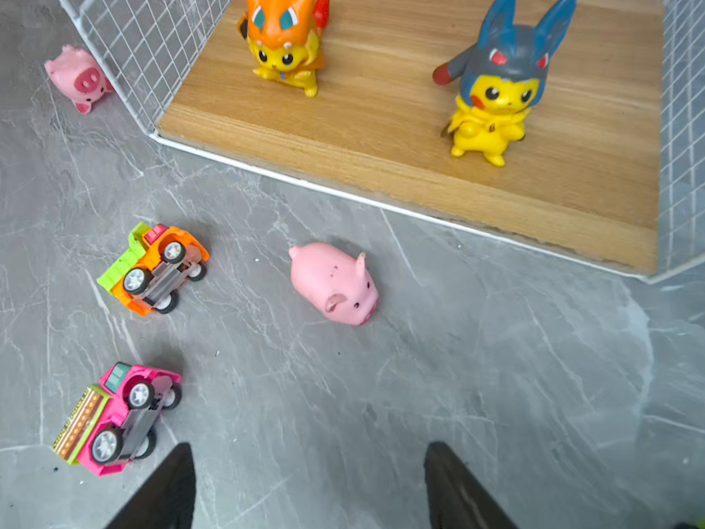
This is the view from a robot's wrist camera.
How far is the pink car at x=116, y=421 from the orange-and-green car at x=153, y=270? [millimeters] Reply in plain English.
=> The orange-and-green car at x=153, y=270 lies at a distance from the pink car at x=116, y=421 of about 66 mm.
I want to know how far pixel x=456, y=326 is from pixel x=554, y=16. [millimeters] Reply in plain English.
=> The straight-line distance between pixel x=456, y=326 and pixel x=554, y=16 is 137 mm.
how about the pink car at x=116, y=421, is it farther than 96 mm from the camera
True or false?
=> true
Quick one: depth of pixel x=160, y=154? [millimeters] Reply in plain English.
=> The depth of pixel x=160, y=154 is 229 mm.
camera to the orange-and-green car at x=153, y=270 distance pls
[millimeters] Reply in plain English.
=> The distance between the lens and the orange-and-green car at x=153, y=270 is 174 mm.
